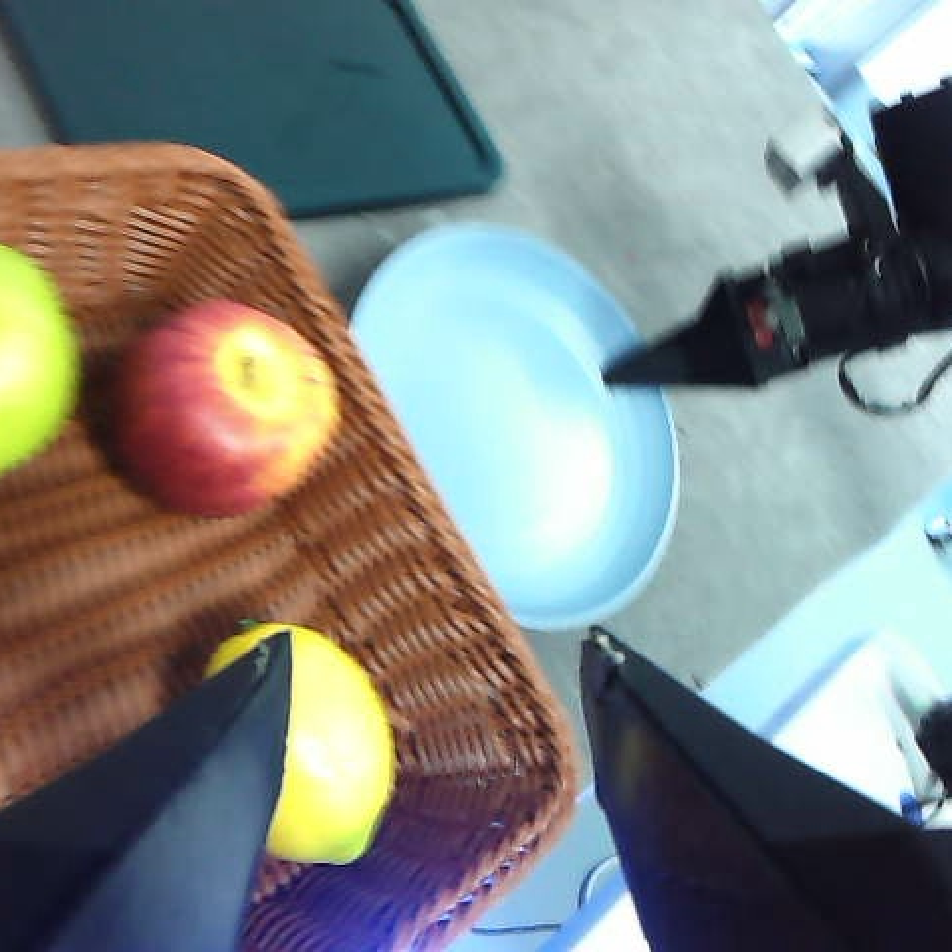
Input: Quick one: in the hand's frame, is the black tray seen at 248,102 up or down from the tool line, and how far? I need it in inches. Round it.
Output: up 4in
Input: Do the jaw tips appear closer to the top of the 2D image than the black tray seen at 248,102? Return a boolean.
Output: false
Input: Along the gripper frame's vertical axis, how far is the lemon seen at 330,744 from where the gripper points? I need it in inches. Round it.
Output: down 4in
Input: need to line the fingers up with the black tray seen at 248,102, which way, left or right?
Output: left
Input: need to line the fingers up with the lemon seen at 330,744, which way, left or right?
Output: left
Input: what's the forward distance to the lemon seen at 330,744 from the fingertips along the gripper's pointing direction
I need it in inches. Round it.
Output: approximately 5in
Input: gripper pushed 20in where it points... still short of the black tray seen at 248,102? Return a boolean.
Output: false
